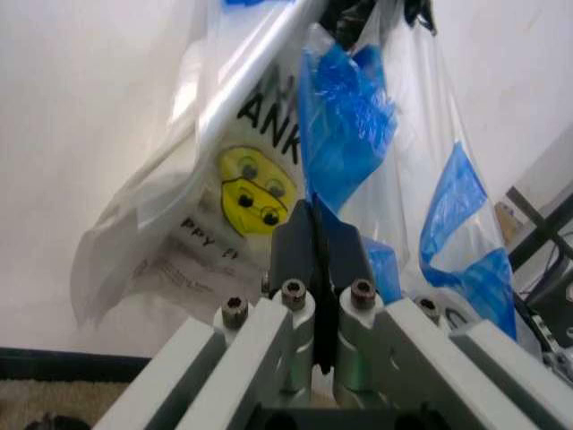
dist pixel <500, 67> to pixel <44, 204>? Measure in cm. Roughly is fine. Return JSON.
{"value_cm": 59}
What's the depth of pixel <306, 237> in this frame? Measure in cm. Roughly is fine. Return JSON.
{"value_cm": 12}
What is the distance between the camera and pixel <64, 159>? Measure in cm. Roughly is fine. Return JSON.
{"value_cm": 29}
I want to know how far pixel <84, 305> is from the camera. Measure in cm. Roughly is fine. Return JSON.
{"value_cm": 31}
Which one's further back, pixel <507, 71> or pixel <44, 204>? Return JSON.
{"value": "pixel <507, 71>"}
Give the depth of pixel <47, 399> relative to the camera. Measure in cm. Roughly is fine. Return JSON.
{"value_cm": 43}
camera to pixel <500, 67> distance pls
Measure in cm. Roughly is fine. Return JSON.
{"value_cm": 41}
